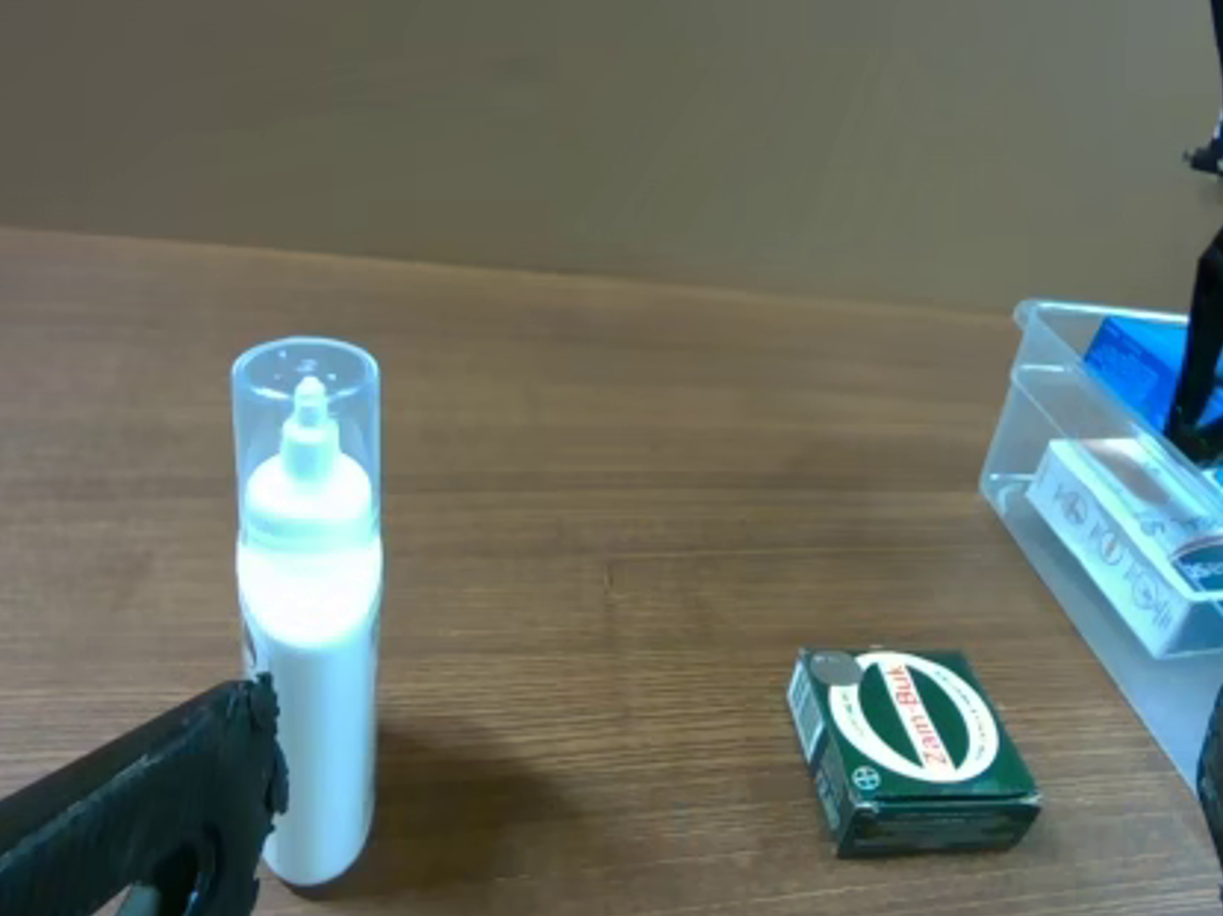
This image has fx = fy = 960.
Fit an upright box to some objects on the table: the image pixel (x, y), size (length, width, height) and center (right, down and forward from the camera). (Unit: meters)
dark green box: [906, 752]; [0.066, 0.058, 0.027]; [0.093, 0.097, 0.305] m

